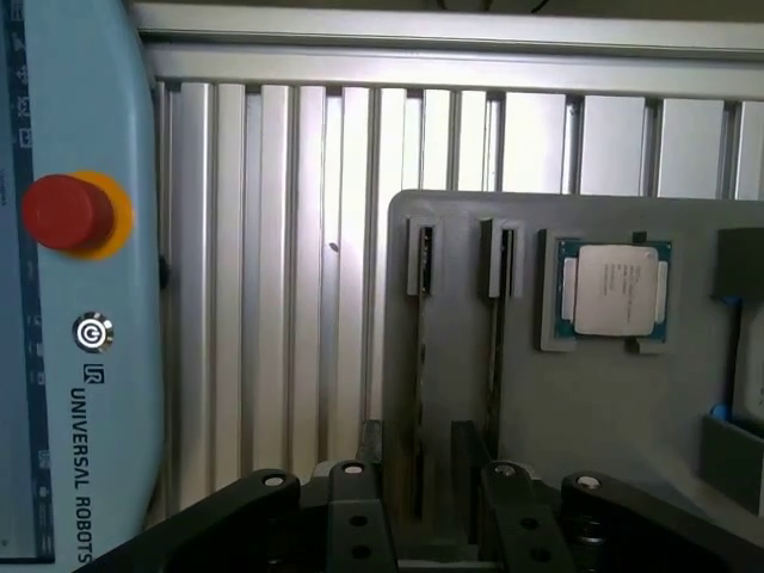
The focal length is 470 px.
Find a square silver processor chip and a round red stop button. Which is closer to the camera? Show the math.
Square silver processor chip: at (616, 275), depth ≈ 21.7 cm
Round red stop button: at (67, 214), depth ≈ 17.6 cm
Comparison: 17.6 < 21.7
Closer: round red stop button
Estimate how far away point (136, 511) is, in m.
0.21
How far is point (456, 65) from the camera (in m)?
0.23
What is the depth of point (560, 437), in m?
0.23
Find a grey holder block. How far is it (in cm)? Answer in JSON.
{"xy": [731, 450], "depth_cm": 21.5}
